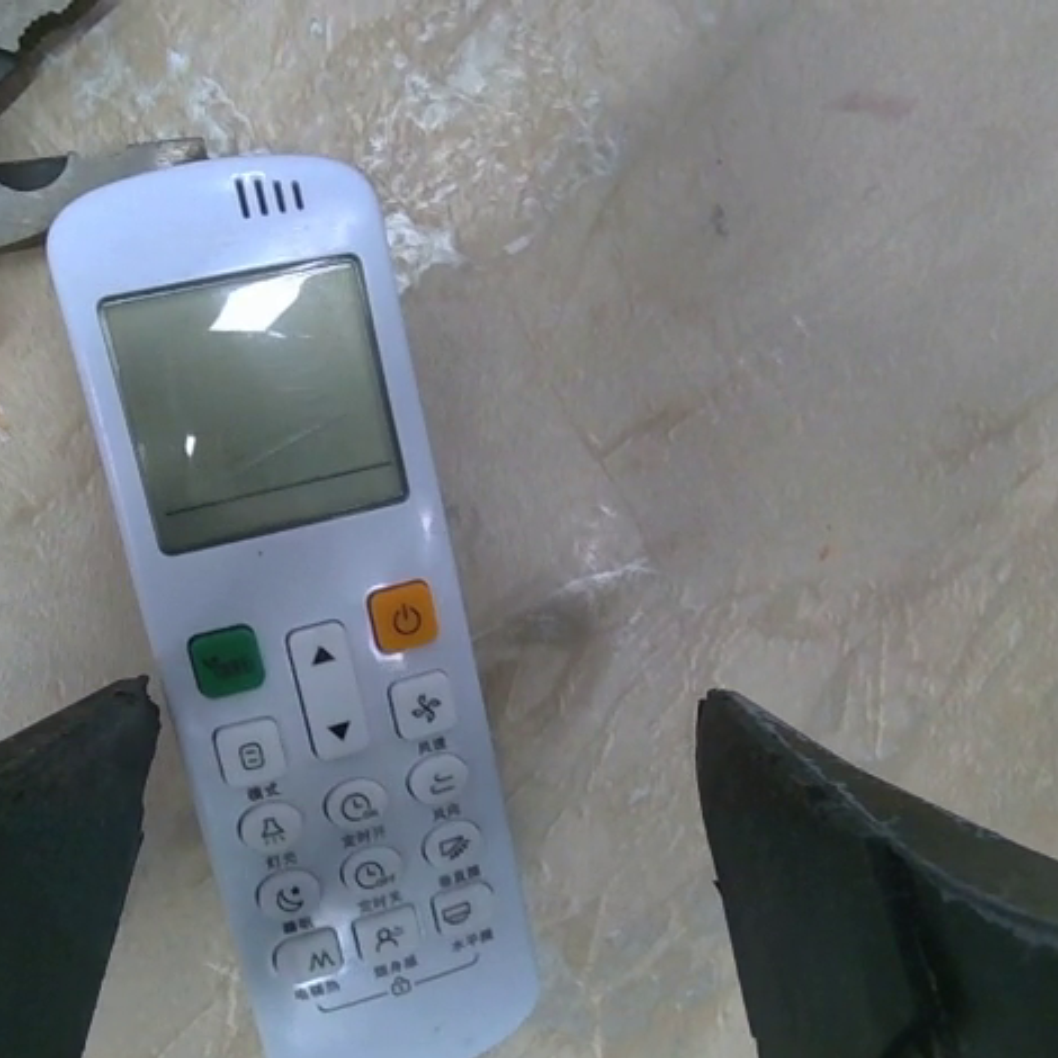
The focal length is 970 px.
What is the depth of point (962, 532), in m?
0.189
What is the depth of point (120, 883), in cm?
13.1
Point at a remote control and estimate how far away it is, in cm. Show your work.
Pixel: (221, 257)
Opposite edges: (157, 658), (458, 582)
Size in pixels = √((458 − 157)² + (658 − 582)²) = 310 px
Actual size ≈ 4.5 cm
Distance = focal length × actual size ÷ size in pixels = 970 × 4.5 ÷ 310 = 14.1 cm
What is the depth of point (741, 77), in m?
0.165
